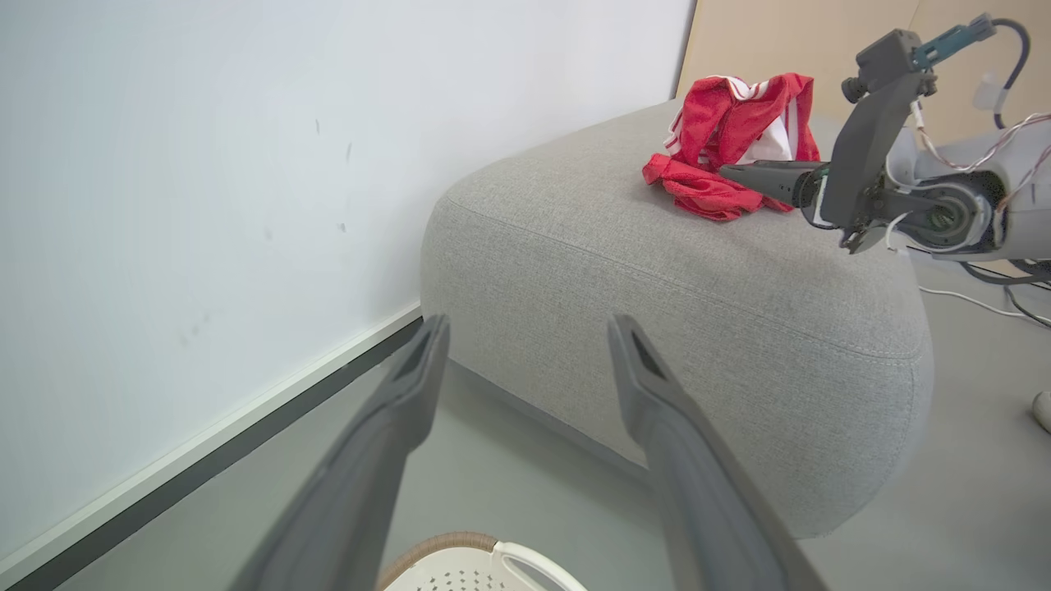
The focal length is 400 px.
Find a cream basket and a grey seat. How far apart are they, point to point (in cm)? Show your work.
Cream basket: at (477, 565), depth ≈ 33.8 cm
Grey seat: at (658, 280), depth ≈ 36.5 cm
Offset in the image plane ≈ 29.8 cm
Depth offset = 36.5 - 33.8 = 2.7 cm
Distance = sqrt(offset in the image plane^2 + depth offset^2) = sqrt(29.8^2 + 2.7^2) = 29.9 cm
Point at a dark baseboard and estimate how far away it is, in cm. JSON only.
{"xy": [245, 435], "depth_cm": 49.8}
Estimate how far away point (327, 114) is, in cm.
44.3
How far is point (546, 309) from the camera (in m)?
0.412
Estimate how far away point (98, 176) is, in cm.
30.1
